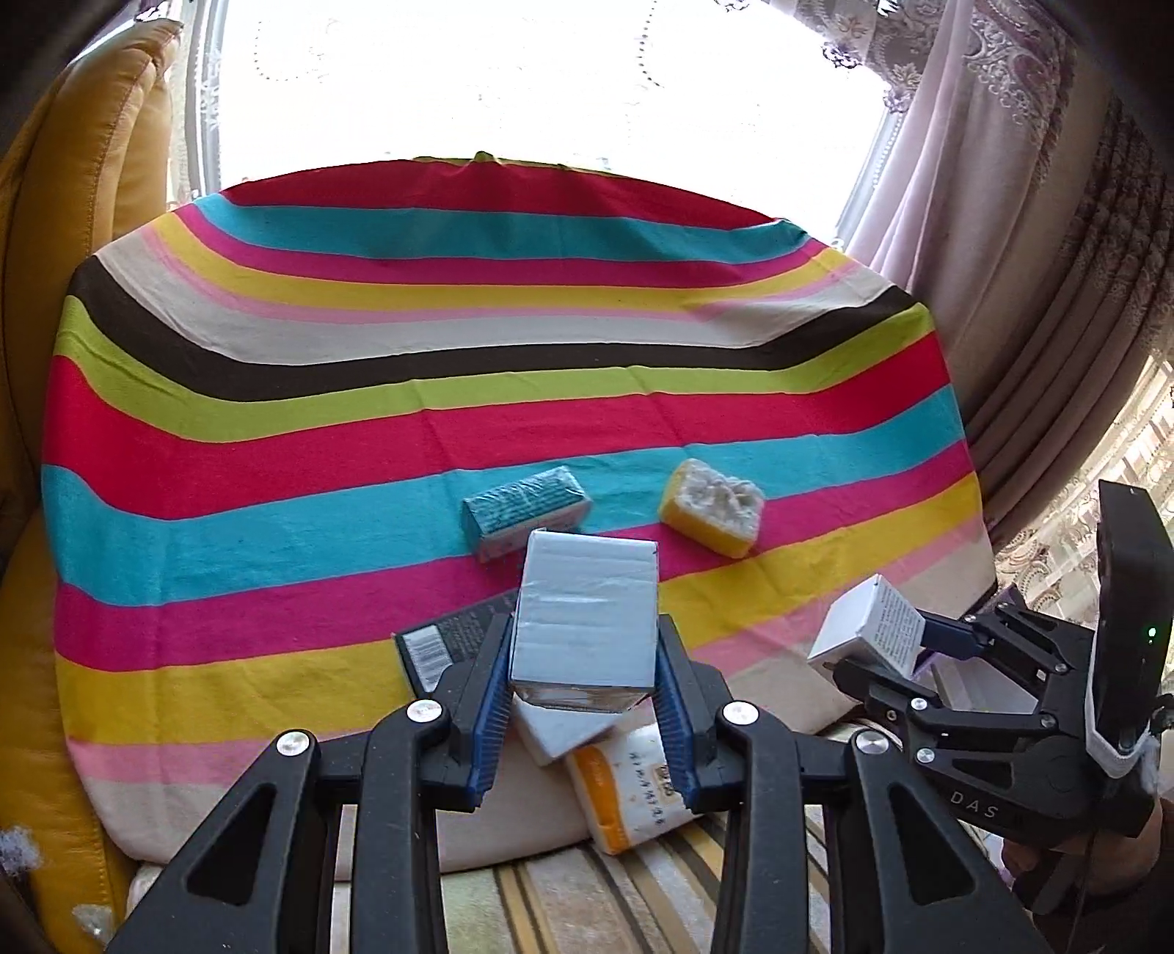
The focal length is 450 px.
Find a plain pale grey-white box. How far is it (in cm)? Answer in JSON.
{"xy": [585, 621], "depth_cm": 10.4}
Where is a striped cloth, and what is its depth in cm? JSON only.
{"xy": [287, 376], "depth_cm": 31.4}
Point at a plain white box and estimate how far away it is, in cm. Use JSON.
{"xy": [870, 621], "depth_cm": 16.3}
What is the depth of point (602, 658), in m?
0.100
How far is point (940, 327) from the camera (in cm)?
41.1
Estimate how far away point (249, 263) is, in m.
0.319
